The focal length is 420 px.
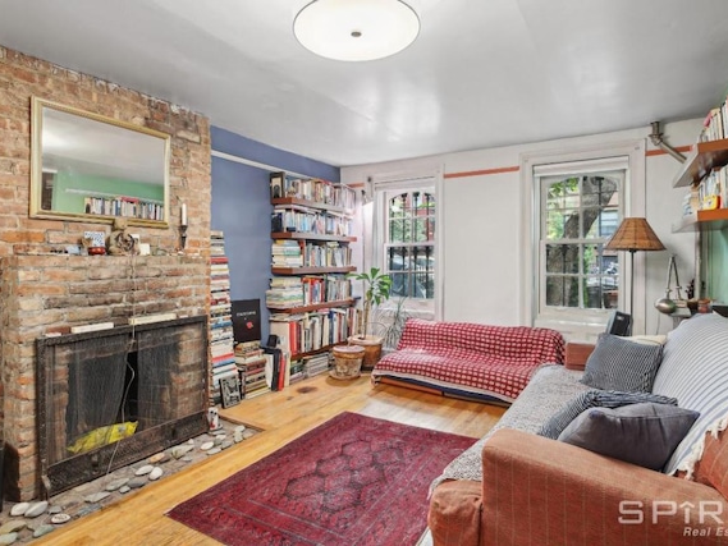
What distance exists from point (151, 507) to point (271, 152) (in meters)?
3.31

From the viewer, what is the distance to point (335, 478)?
7.80 ft

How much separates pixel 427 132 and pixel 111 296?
2877 mm

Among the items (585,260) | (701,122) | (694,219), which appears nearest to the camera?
(694,219)

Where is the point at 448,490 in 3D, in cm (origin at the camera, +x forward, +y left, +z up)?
(145, -29, -74)

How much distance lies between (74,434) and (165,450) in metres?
0.56

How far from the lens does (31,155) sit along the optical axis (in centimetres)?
238

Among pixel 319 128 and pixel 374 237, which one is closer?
pixel 319 128

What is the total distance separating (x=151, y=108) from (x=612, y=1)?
2.86 meters

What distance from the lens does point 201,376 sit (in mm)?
3074

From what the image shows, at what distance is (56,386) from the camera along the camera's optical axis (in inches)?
90.7

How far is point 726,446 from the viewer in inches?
44.7

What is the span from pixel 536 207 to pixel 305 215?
2.39 m

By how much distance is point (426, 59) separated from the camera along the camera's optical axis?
243cm

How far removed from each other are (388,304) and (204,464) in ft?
9.88

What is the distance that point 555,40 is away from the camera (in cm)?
223

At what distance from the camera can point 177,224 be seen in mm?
3212

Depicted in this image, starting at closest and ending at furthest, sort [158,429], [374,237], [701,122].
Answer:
[158,429]
[701,122]
[374,237]

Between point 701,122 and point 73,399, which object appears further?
point 701,122

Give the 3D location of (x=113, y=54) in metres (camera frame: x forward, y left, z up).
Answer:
(2.36, 1.42, 1.24)

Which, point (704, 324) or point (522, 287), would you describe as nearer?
point (704, 324)

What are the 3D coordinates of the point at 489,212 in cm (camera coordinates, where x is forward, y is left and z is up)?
(444, -131, 63)

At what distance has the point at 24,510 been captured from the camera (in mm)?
2078
